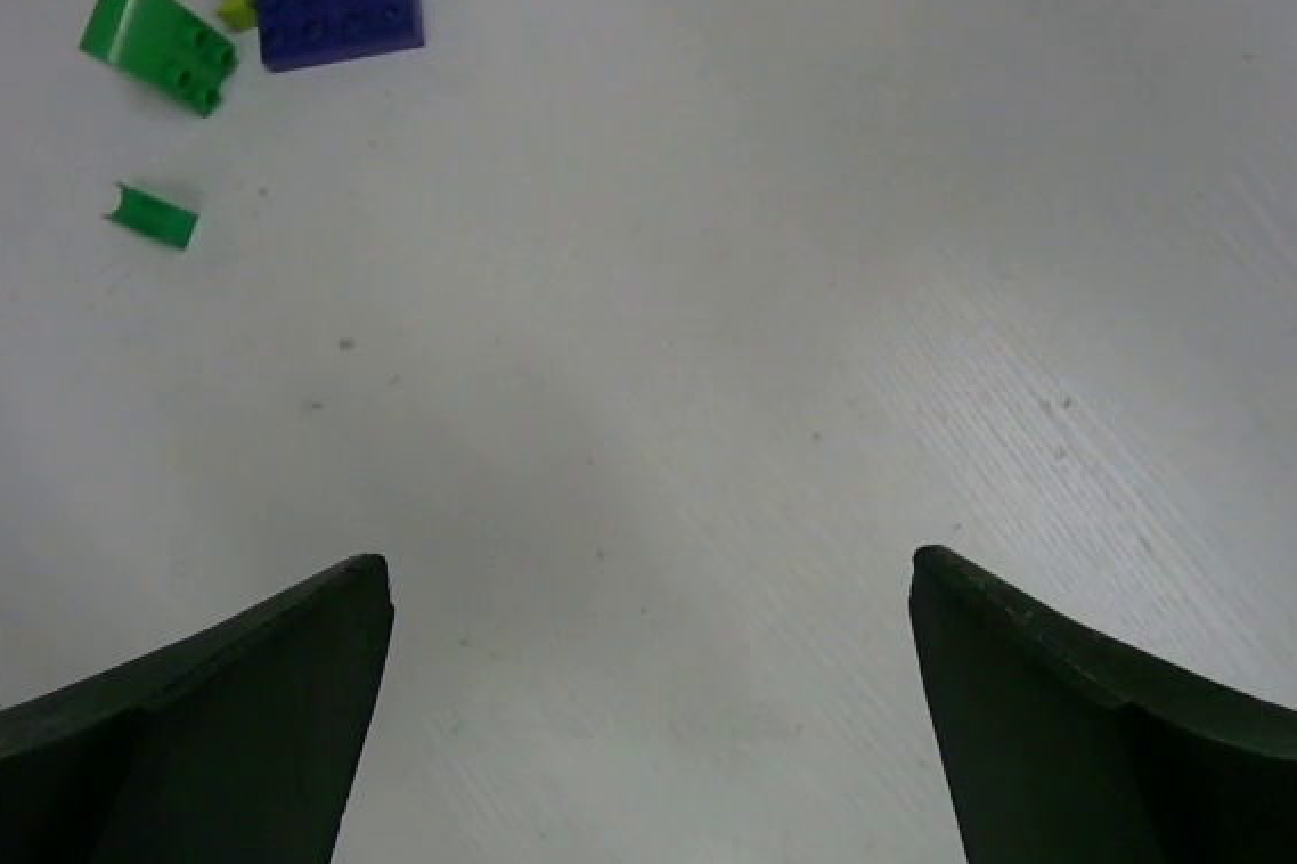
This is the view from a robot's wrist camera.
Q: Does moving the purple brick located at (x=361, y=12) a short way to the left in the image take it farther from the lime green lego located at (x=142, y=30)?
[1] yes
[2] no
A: [2] no
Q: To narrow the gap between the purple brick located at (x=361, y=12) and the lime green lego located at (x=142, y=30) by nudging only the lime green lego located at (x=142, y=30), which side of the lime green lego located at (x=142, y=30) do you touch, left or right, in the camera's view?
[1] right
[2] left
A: [2] left
